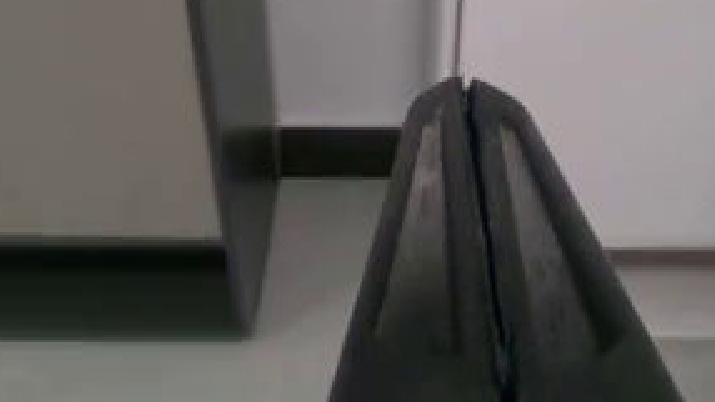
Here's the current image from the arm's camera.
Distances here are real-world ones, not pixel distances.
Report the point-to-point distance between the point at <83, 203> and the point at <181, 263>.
16.9 cm.
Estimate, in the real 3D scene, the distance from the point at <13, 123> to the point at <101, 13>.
12.8 cm.
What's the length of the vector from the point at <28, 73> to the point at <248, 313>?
29.5 cm.
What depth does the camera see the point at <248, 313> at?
77.2 cm.
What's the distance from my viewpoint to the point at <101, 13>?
56.5 cm.
